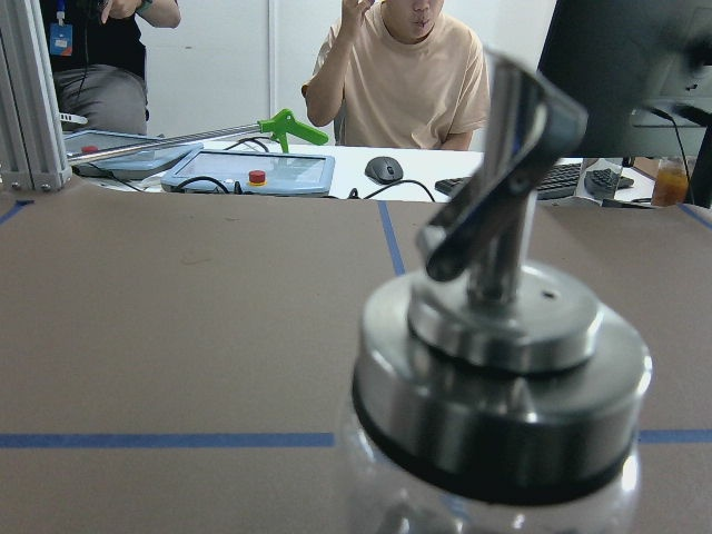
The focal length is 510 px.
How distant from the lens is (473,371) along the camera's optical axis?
0.306 feet

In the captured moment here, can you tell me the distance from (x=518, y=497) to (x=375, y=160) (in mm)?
1035

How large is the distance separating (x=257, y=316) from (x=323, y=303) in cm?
5.5

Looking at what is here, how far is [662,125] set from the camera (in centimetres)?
78.9

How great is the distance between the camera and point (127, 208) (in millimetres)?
570

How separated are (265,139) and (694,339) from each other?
3.311 feet

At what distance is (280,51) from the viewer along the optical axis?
230.4 centimetres

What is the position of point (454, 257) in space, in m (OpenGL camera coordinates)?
(0.018, 0.001, -0.094)

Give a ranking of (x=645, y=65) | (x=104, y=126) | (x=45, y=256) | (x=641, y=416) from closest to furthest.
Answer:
(x=641, y=416), (x=45, y=256), (x=645, y=65), (x=104, y=126)

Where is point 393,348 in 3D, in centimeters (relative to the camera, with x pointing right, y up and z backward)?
(0.7, -1.6, -9.9)

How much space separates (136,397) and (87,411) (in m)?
0.026

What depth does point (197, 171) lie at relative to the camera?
956 millimetres

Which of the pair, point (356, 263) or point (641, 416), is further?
point (356, 263)

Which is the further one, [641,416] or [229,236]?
[229,236]

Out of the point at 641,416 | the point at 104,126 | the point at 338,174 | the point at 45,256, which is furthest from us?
the point at 104,126

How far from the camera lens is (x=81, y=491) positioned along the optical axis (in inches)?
9.72

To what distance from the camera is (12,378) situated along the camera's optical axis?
31.4 cm

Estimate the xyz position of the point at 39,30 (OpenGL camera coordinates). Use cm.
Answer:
(-33.0, 24.4, -53.1)

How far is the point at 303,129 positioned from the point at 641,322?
82.3 cm

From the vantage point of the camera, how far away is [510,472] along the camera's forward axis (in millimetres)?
89

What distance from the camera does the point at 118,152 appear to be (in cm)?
95.5

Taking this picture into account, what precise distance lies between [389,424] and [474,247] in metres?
0.037

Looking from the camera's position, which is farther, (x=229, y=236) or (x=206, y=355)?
(x=229, y=236)
